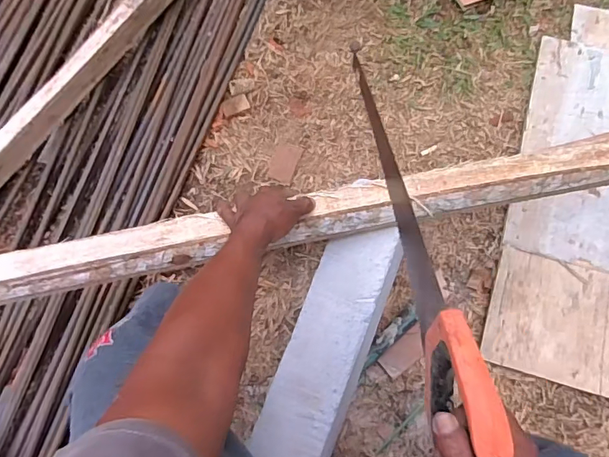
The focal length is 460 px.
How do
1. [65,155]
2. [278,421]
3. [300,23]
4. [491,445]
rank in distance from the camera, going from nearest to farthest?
1. [491,445]
2. [278,421]
3. [65,155]
4. [300,23]

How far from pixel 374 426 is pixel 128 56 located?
0.96 meters

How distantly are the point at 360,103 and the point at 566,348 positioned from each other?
668mm

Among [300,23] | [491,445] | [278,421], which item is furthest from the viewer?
[300,23]

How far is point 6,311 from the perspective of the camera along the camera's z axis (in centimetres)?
88.3

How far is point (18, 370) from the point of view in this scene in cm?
87.7

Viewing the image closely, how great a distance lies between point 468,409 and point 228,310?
20.8 cm

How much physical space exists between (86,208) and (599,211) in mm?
1065

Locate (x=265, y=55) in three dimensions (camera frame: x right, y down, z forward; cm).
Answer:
(-8.9, -40.4, 108.3)

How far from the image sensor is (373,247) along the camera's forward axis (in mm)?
669

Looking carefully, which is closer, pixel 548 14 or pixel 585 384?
pixel 585 384

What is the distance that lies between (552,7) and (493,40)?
0.20 m

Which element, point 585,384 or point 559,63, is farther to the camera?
point 559,63

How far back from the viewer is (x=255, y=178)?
0.99 m

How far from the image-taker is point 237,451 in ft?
1.43

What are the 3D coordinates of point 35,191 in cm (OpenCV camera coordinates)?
(-56.2, -7.6, 98.7)

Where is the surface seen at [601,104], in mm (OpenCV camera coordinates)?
(675, -280, 1010)

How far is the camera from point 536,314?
0.86m

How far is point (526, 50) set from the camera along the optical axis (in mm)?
1099

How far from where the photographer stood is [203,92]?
3.376ft

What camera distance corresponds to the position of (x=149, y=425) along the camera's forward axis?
0.27 metres

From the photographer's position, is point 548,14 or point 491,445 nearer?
point 491,445

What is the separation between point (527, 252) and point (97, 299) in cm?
84.9
